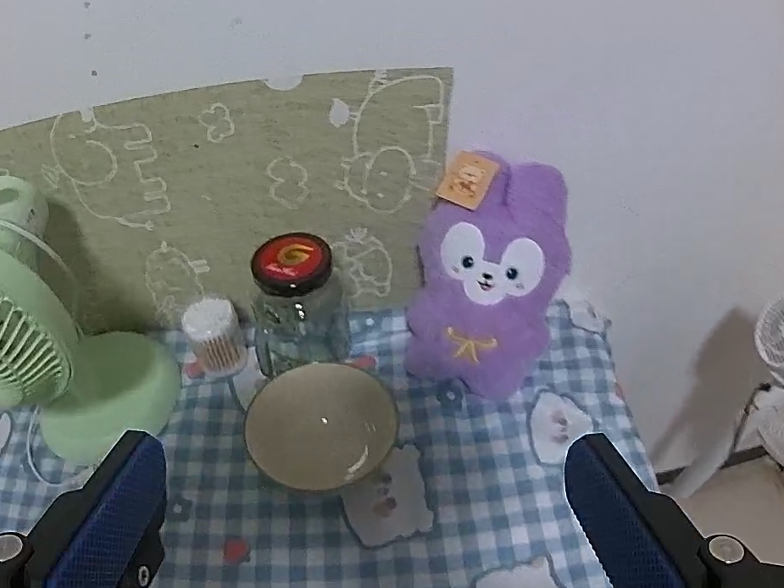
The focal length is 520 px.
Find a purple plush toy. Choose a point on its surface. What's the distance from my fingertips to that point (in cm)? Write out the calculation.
Where the fingertips would meet: at (369, 438), depth ≈ 12.9 cm
Purple plush toy: at (497, 264), depth ≈ 43.2 cm
Ahead = object depth − fingertip depth = 43.2 − 12.9 = 30.3 cm
Right of the fingertips ≈ 11.1 cm
Down from the fingertips ≈ -6.1 cm
Total distance = √(ahead² + right² + down²) = √(30.3² + 11.1² + (-6.1)²) = 32.8 cm
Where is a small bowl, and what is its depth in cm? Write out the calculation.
Position in the image: (323, 424)
Edge pixels: (244, 428), (397, 428)
Size in the image = 397 − 244 = 153 px
True size ≈ 12.6 cm
Depth = focal length × true size ÷ size in the image = 520 × 12.6 ÷ 153 = 42.8 cm
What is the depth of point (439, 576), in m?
0.38
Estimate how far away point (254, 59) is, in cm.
38.4
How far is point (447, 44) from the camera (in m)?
0.38
